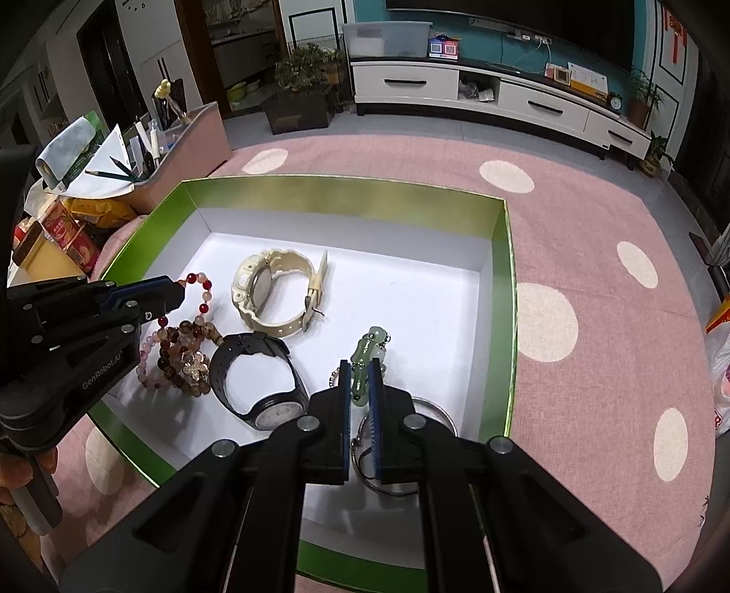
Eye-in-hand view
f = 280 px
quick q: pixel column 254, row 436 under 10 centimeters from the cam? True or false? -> False.
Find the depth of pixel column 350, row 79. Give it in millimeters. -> I'd estimate 1328 millimeters.
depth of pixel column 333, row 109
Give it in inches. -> Roughly 57.3 inches from the viewpoint.
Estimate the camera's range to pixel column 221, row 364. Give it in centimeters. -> The camera is 17.4 centimeters from pixel column 221, row 364.
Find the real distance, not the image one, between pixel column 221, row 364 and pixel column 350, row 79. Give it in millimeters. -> Looks like 1784 millimeters.
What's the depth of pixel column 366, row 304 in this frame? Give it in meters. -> 0.204 meters.
